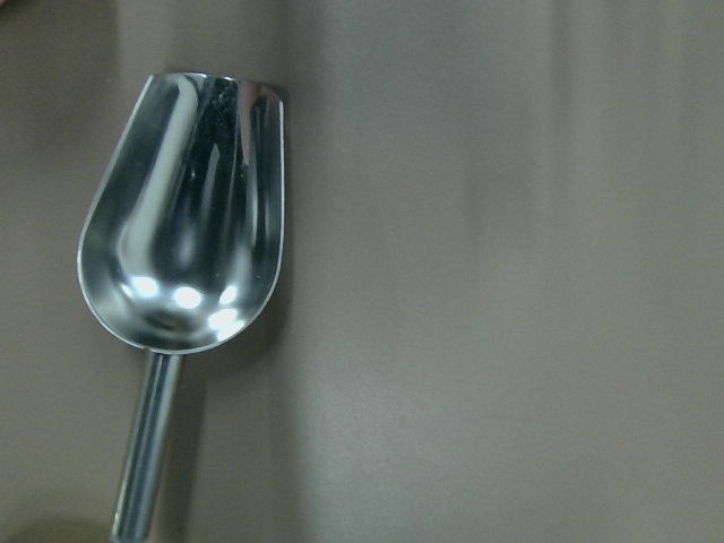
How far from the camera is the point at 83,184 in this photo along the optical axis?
10.25 inches

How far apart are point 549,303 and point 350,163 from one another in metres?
0.12

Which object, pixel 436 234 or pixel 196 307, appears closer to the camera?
pixel 196 307

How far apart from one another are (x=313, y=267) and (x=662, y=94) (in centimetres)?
19.4

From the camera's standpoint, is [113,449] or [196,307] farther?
[113,449]

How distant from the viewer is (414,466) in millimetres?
274

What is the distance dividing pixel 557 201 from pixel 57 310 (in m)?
0.26

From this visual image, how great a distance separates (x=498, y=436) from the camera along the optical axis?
273 millimetres

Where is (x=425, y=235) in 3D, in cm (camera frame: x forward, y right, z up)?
(26.4, 3.2, 1.7)

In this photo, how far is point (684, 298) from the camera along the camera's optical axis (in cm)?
26.8

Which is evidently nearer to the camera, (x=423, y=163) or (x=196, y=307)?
(x=196, y=307)

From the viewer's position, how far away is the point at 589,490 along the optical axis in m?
0.28

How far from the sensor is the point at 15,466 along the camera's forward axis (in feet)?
0.89

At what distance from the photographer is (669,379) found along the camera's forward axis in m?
0.27

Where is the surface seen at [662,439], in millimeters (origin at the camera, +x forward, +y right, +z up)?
(274, 157, -89)

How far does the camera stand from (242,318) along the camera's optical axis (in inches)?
9.21

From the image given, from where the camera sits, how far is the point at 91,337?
10.51 inches

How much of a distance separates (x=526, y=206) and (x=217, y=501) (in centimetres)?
22.1

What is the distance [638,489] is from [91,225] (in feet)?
0.99

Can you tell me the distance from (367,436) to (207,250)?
125mm

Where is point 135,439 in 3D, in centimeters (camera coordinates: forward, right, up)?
(22.5, -9.8, -7.3)
